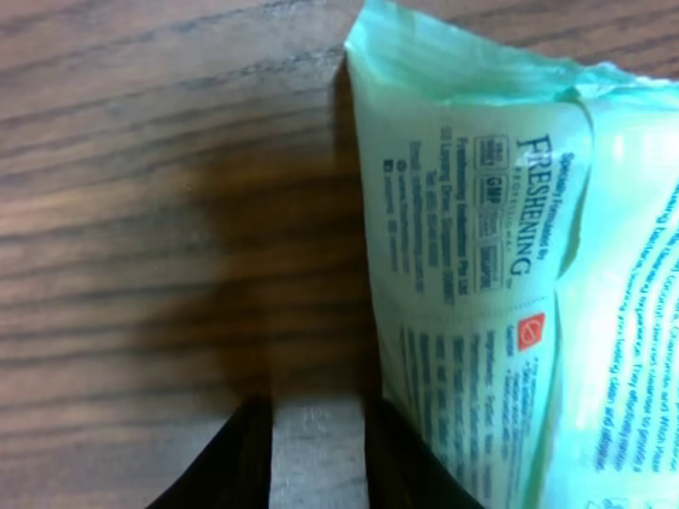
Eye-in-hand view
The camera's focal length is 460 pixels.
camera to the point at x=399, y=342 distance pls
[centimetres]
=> 8.4
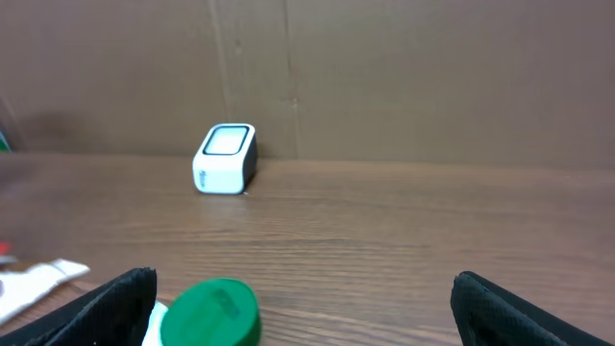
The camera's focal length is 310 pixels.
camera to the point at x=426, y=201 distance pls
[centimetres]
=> 47.9
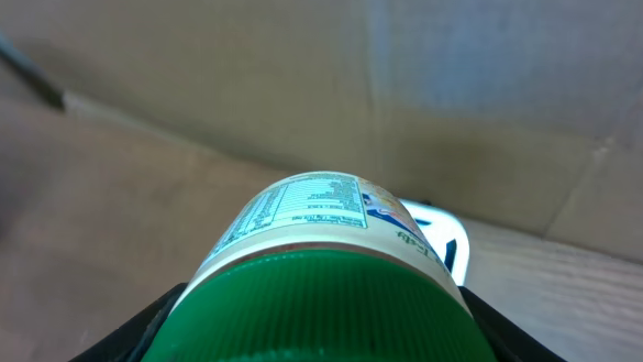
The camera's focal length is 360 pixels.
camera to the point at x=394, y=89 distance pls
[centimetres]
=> 24.1
